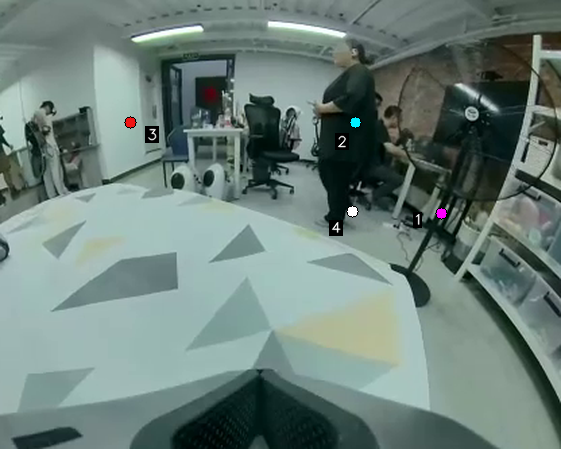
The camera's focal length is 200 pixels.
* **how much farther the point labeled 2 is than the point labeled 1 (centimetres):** 36
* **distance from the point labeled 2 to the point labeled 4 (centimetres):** 123
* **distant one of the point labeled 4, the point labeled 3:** point labeled 3
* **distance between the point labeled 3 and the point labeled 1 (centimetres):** 486
